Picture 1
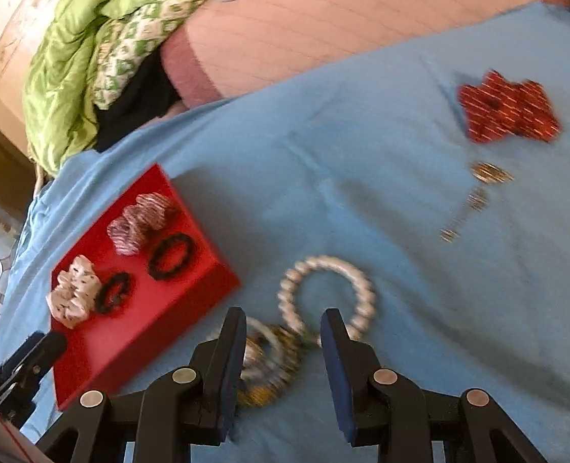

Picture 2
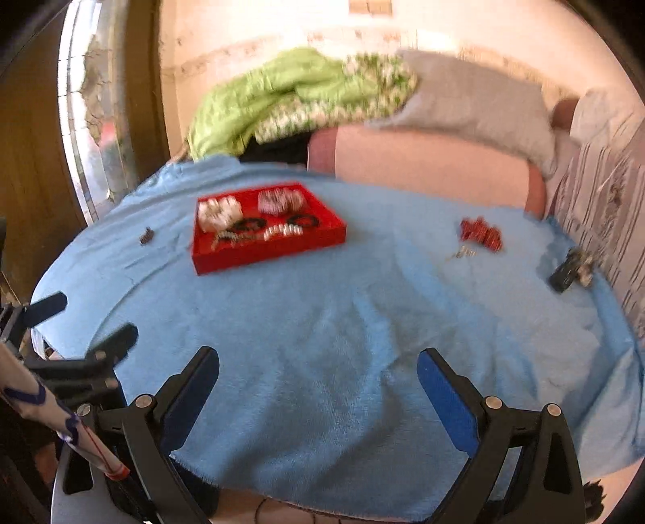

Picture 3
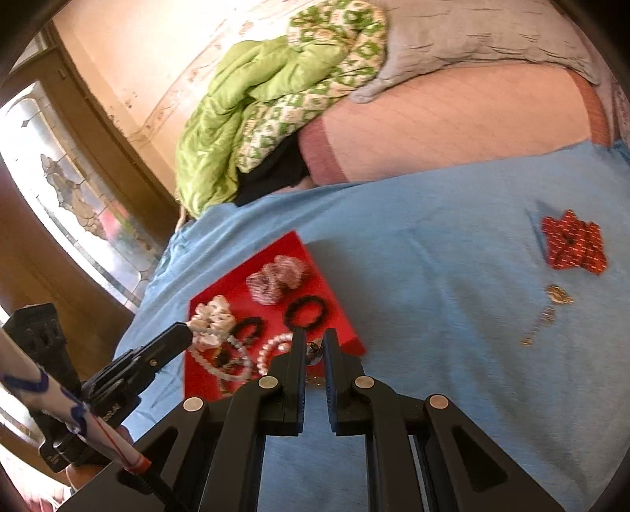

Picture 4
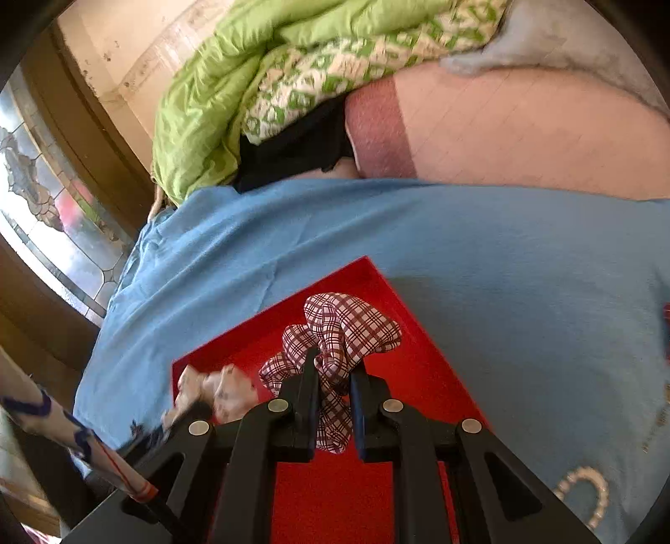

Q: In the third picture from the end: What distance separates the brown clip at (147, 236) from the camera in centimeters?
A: 40.3 centimeters
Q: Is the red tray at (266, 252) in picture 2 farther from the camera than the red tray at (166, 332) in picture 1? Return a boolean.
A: true
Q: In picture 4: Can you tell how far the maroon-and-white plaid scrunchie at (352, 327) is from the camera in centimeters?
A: 12.4 centimeters
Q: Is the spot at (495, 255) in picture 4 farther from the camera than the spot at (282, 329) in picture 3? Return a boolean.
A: false
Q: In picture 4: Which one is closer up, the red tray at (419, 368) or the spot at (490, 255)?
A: the red tray at (419, 368)
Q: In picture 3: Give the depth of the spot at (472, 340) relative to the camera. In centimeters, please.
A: 18.0 centimeters
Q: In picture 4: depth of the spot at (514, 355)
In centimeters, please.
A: 16.4 centimeters
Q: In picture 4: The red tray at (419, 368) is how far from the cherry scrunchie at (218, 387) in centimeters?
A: 16.2 centimeters
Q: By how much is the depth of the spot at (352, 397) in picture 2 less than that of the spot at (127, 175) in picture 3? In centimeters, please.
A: 66.1 centimeters
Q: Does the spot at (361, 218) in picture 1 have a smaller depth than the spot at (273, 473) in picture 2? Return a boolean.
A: false
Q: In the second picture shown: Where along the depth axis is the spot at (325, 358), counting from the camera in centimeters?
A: 22.6 centimeters
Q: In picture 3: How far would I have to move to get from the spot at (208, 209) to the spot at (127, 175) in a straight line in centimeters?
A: 67.6 centimeters
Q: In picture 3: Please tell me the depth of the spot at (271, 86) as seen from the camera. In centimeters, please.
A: 44.1 centimeters
